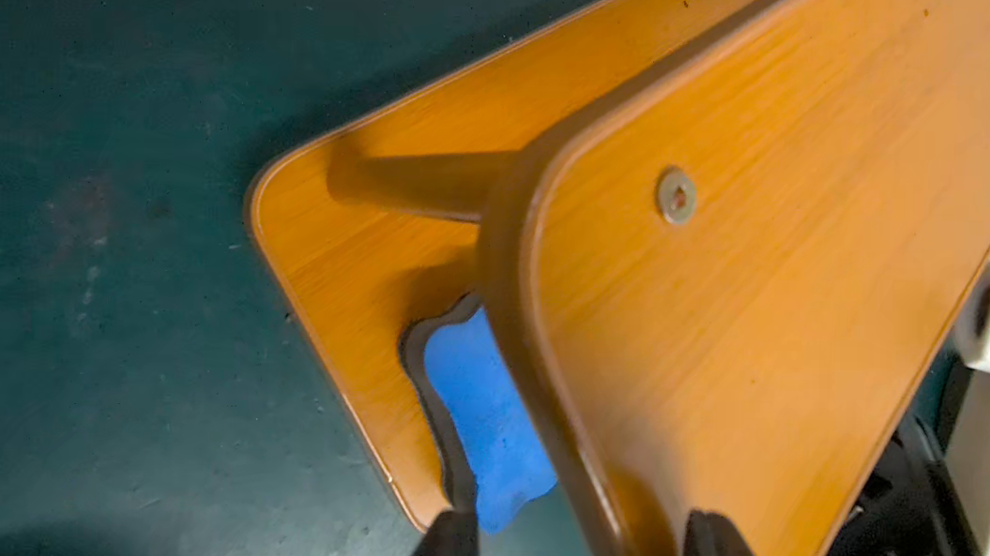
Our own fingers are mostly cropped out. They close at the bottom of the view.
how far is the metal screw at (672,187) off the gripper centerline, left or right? 1.3 centimeters right
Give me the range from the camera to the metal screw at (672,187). 9.3 centimeters
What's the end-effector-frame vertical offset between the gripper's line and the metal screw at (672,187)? 4.7 centimeters up
